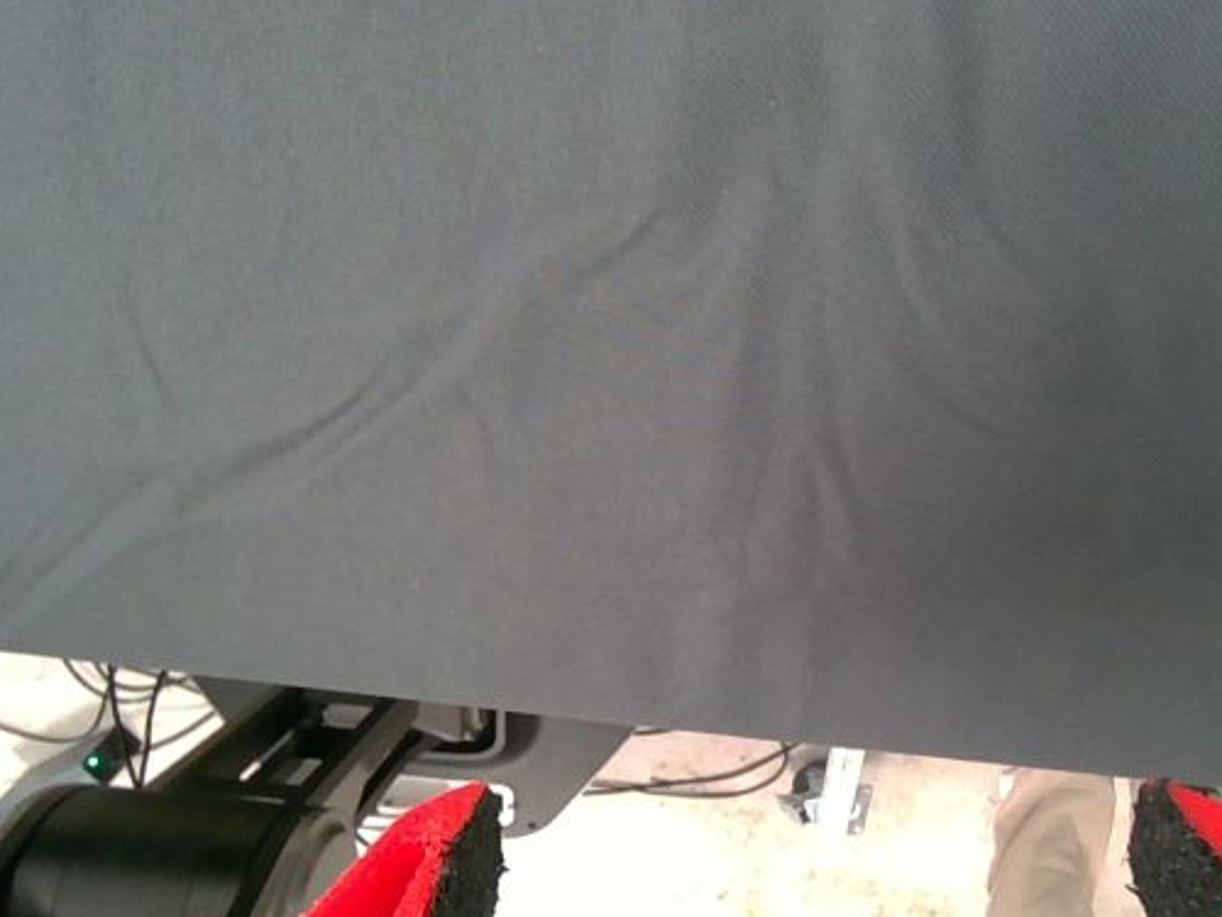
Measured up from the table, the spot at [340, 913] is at 15.6 cm.
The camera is 20.8 cm above the table.
